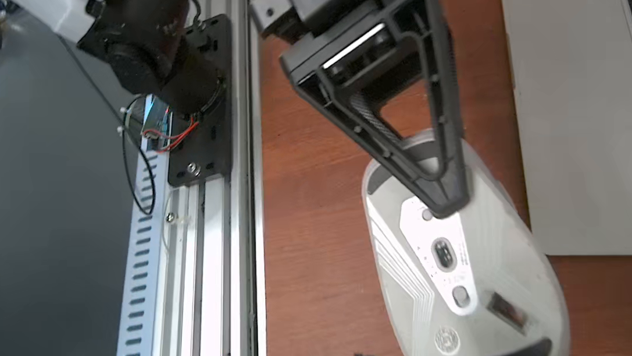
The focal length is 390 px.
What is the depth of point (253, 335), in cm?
32.9
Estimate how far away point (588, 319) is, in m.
0.26
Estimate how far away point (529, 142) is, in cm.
29.9
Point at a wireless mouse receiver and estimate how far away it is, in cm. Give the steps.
Pixel: (474, 302)
Opposite edges: (385, 302), (548, 261)
Apparent size = sqrt((548 - 385)^2 + (302 - 261)^2) = 168 px
Actual size ≈ 6.3 cm
Depth = focal length * actual size / apparent size = 390 * 6.3 / 168 = 14.6 cm
